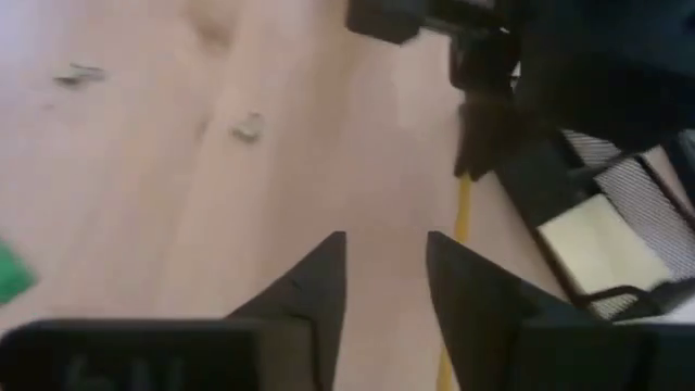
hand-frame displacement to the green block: Left by 16.7 centimeters, down by 4.2 centimeters, forward by 4.5 centimeters
